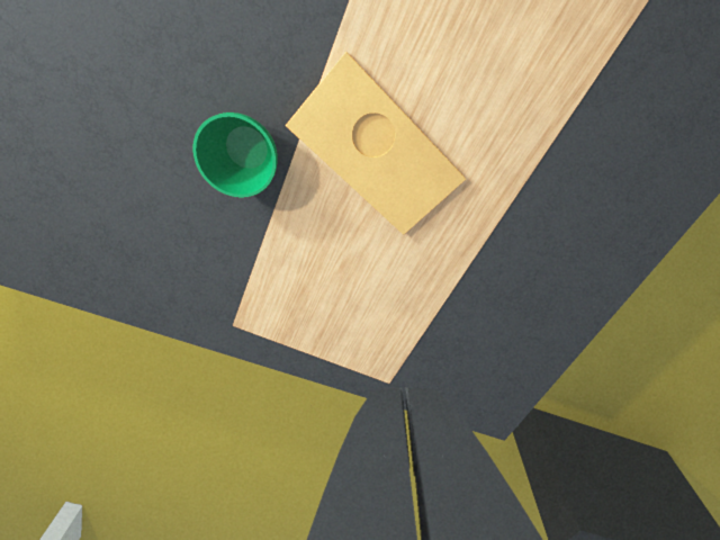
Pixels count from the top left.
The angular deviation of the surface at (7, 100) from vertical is 90 deg.
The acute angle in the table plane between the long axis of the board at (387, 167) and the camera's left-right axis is 43 deg.
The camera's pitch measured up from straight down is 30 deg.
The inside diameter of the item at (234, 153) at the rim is 0.08 m.
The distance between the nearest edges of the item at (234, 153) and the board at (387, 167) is 0.02 m.
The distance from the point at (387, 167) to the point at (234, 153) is 0.17 m.
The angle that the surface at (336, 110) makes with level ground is 0 deg.
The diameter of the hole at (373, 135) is 0.05 m.
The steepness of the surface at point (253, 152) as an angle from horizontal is 0 deg.
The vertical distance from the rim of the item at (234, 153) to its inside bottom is 0.04 m.
